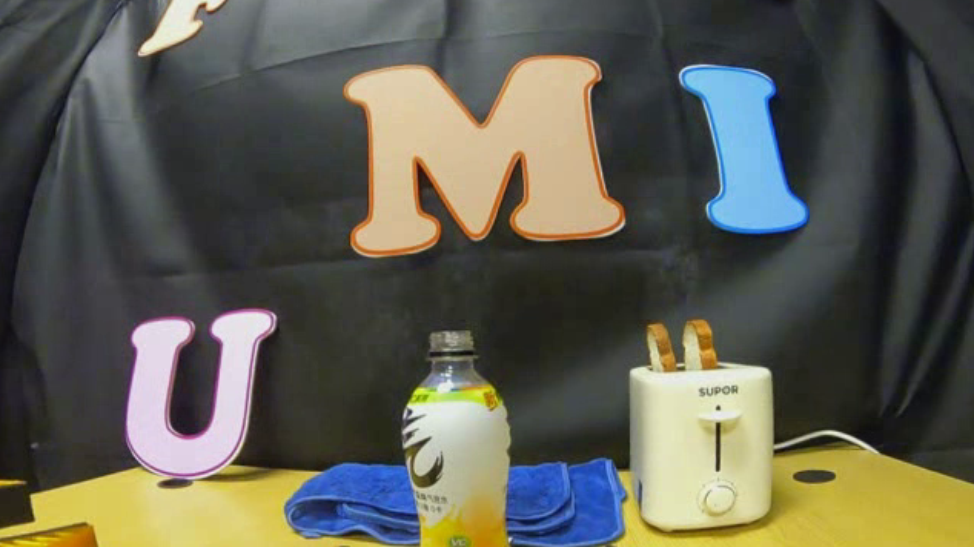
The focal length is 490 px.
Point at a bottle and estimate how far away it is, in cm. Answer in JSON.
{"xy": [452, 418], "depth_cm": 26.5}
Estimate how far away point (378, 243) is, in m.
0.66
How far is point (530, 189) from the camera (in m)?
0.63
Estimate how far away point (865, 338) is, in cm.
56.2
